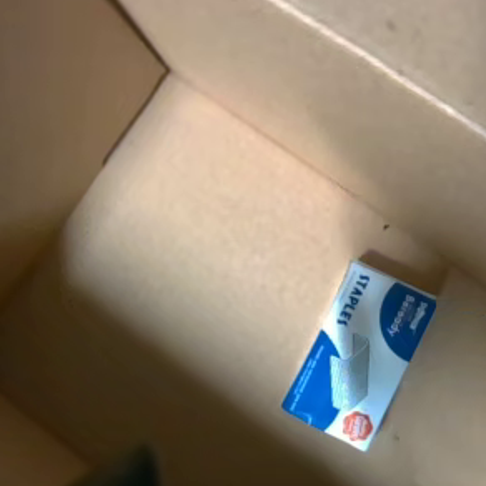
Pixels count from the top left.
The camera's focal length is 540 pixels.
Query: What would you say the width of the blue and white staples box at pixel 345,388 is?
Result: 1.1 in.
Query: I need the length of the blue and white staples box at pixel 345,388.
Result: 2.0 in.
